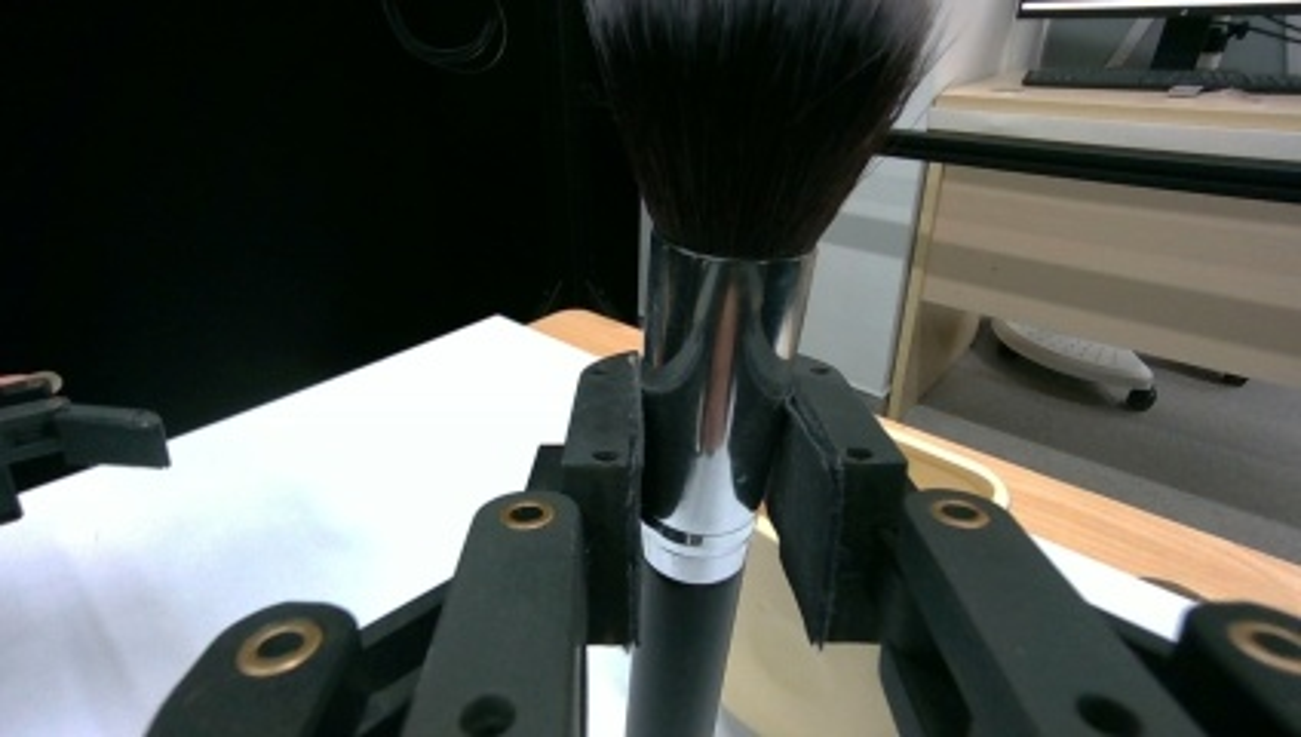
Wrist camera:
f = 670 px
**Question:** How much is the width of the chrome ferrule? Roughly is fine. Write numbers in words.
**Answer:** two centimetres

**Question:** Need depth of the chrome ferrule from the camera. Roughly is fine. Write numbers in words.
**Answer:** eight centimetres

